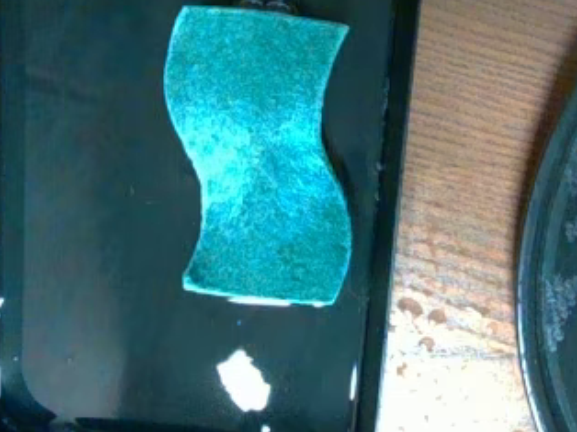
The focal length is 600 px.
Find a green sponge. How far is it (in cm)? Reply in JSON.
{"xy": [250, 57], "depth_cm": 22.9}
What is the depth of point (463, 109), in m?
0.27
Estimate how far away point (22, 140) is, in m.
0.26
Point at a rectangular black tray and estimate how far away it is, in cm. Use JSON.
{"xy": [78, 350], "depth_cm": 27.9}
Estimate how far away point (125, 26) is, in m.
0.25
